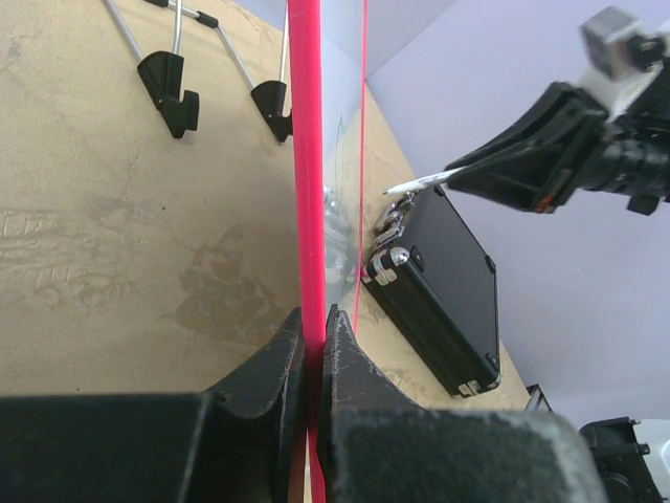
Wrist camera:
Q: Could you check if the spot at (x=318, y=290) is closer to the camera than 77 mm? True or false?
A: False.
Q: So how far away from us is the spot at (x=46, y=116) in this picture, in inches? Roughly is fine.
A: About 10 in.
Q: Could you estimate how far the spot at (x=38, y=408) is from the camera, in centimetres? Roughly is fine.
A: Somewhere near 3 cm.
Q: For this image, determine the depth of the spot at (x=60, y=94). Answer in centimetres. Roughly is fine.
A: It's roughly 28 cm from the lens.
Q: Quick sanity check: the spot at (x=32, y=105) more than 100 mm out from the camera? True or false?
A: True.
